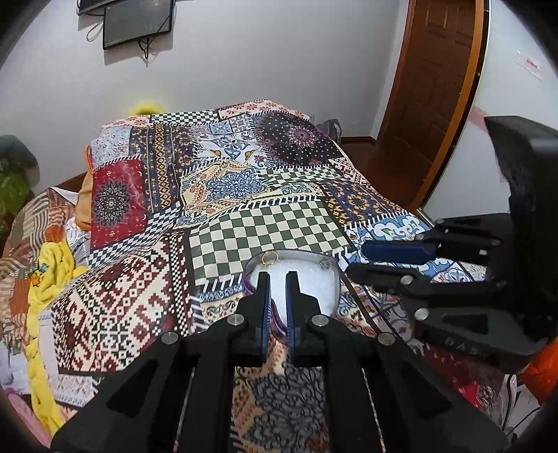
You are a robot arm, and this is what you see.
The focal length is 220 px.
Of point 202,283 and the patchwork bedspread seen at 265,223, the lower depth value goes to point 202,283.
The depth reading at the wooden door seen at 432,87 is 1.141 meters.
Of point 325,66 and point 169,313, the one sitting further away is point 325,66.
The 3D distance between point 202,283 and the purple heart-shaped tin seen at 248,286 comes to 0.061 meters.
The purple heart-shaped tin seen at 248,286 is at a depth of 0.191 meters.
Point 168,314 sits 0.192 meters from the camera.
